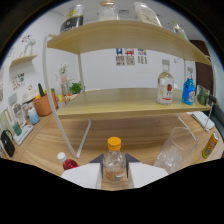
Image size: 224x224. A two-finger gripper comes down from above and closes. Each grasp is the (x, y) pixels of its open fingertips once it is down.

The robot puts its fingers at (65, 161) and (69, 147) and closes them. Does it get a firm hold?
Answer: No

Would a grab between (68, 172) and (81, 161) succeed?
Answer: No

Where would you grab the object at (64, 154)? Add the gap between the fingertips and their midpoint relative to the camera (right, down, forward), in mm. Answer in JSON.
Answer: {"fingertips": [[61, 168], [73, 158]], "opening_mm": 41, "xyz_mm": [-98, 112, 148]}

